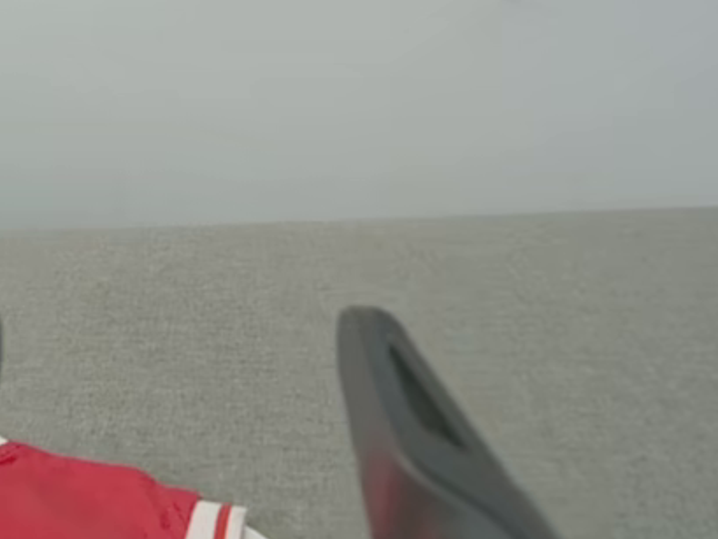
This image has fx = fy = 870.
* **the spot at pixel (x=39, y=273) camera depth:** 41.0 centimeters
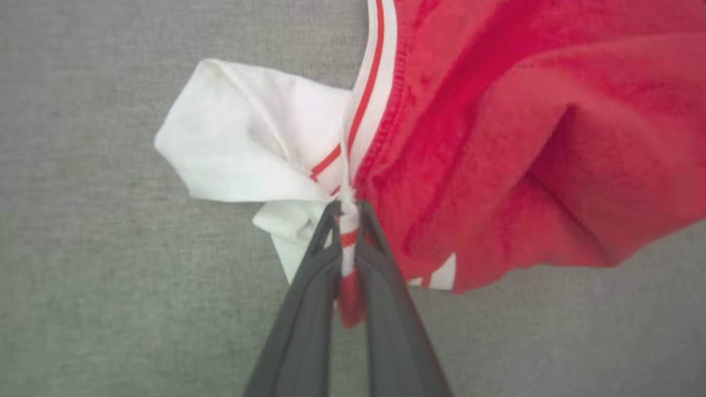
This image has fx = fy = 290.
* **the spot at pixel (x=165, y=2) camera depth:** 15.5 centimeters
